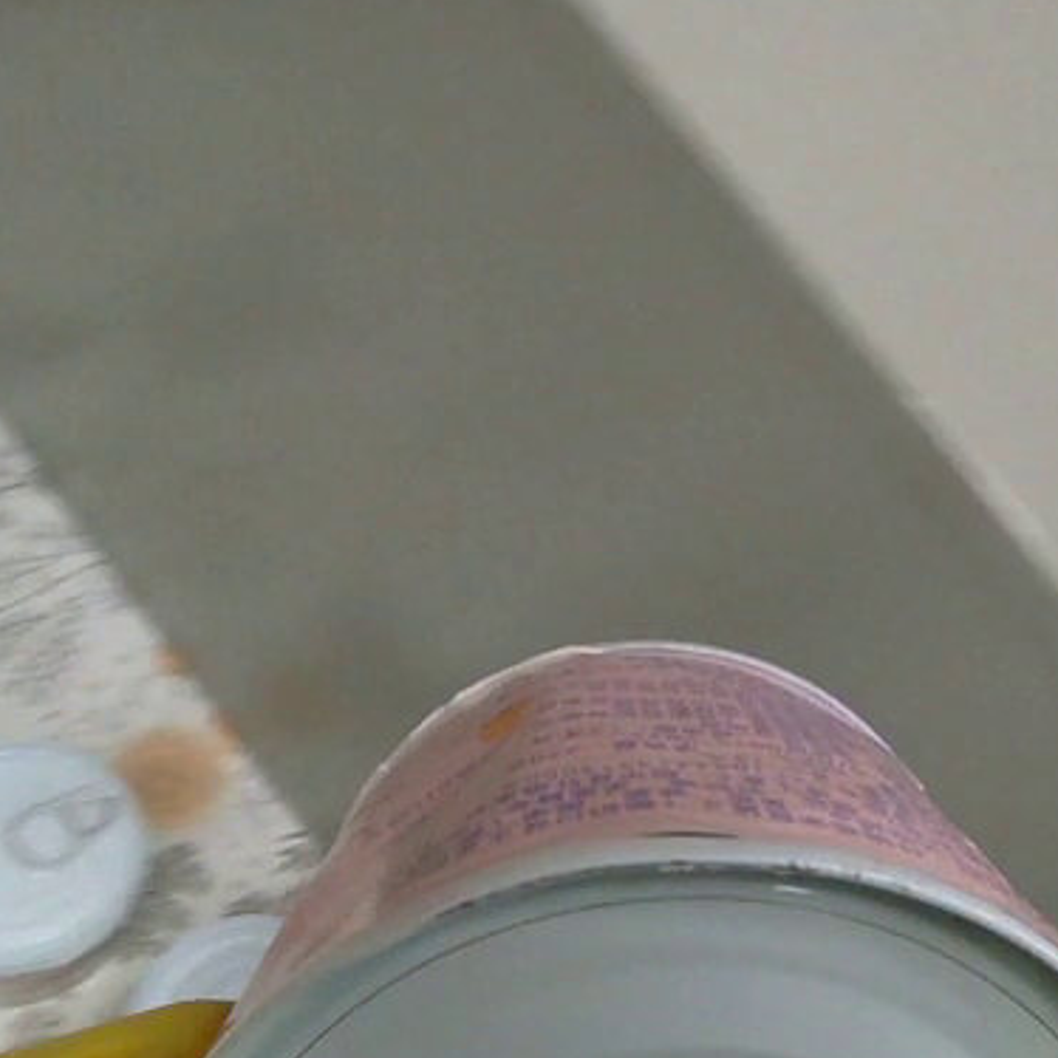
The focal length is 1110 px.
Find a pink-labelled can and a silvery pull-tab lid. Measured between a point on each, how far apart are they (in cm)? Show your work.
Pink-labelled can: at (643, 1016), depth ~ 6.7 cm
Silvery pull-tab lid: at (15, 855), depth ~ 34.3 cm
Difference in the image plane ~ 20.5 cm
Depth difference = 34.3 - 6.7 = 27.6 cm
Straight-line distance = sqrt(difference in the image plane**2 + depth difference**2) = sqrt(20.5**2 + 27.6**2) = 34.4 cm
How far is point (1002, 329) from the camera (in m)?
0.191
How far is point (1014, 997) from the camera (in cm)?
6.8
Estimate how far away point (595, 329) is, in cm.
20.5
